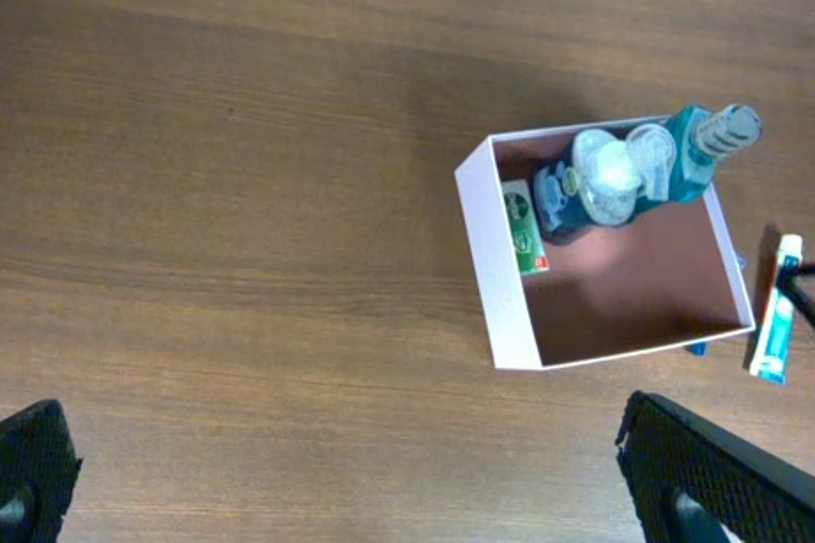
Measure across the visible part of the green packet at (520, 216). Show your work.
Real size ≈ 8.6 cm
Edge pixels: (512, 182), (535, 272)
Apparent size = √((535 - 512)² + (272 - 182)²) = 93 px
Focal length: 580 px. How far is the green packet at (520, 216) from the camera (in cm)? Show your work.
Depth = focal length · real size / apparent size = 580 · 8.6 / 93 = 53.6 cm
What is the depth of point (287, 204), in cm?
53.4
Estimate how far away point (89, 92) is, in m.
0.54
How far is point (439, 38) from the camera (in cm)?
59.5
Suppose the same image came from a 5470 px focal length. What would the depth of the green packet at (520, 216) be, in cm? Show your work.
Depth = focal length · real size / apparent size = 5470 · 8.6 / 93 = 505.8 cm
